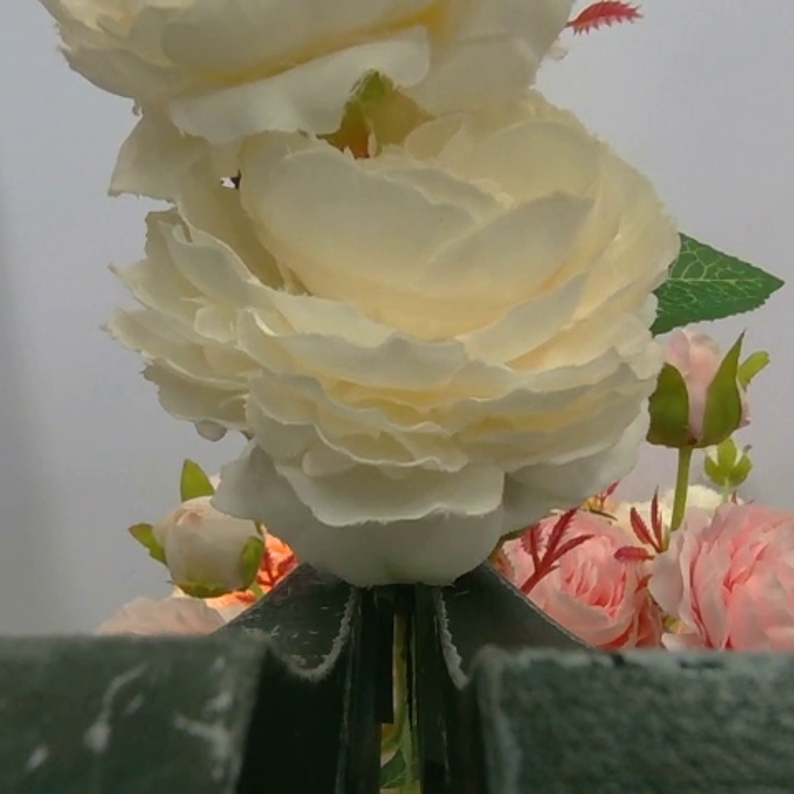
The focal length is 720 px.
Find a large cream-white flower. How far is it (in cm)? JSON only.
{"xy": [396, 298], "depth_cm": 7.8}
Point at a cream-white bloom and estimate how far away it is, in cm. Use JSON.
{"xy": [210, 541], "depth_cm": 17.9}
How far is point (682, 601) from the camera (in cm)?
17.3
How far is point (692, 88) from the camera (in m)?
0.486
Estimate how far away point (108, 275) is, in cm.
60.1
